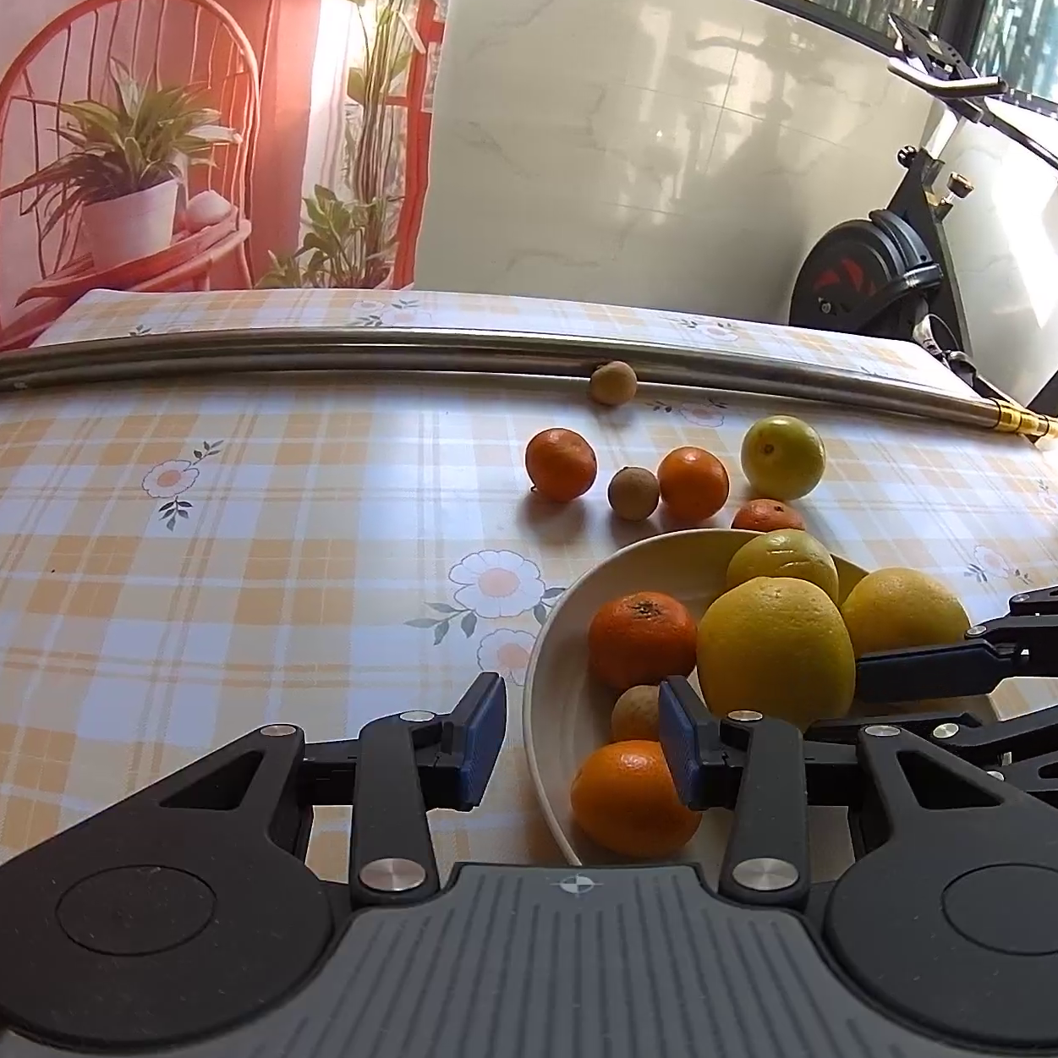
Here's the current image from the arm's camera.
Q: will need to grip the small brown fruit at pixel 634,491, how wide is it
Report lengths in centimeters.
A: 2.5 cm
Q: How far does the camera sit from the small brown fruit at pixel 634,491? Report lengths in centimeters.
A: 29.7 cm
Q: For this photo, is the green-yellow fruit at pixel 785,552 or the cream plate at pixel 569,705 closer to the camera?
A: the cream plate
